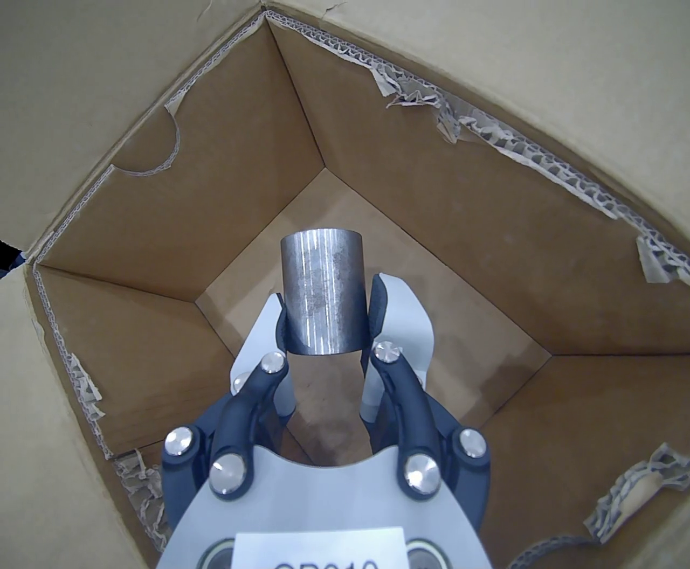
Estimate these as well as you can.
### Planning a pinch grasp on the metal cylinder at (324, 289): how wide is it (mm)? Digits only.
35

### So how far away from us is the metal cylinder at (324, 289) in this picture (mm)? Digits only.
109

